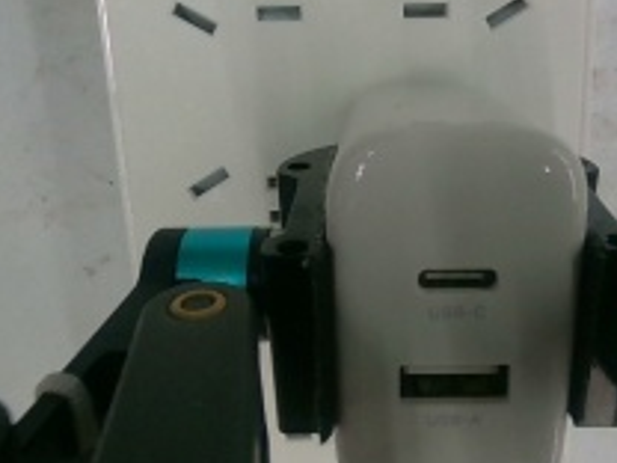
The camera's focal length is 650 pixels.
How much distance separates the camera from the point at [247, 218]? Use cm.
12.1 centimeters
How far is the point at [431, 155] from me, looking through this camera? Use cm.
7.9 centimeters
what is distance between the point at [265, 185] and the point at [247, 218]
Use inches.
0.3 inches
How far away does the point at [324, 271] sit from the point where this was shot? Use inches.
3.2 inches
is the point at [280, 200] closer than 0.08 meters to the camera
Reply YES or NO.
NO
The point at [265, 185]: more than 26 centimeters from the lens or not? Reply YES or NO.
NO
